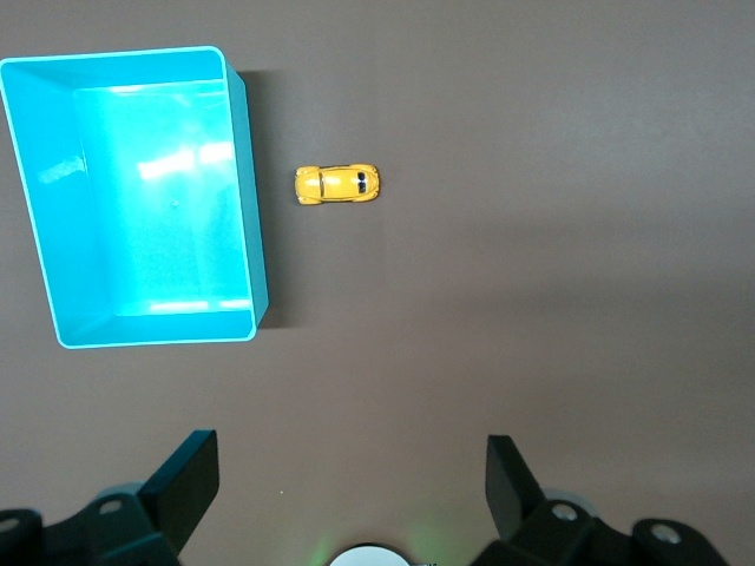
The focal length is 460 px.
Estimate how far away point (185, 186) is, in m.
0.597
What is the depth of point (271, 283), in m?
0.626
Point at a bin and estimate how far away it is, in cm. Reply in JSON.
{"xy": [250, 201], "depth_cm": 55.9}
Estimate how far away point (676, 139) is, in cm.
57.9
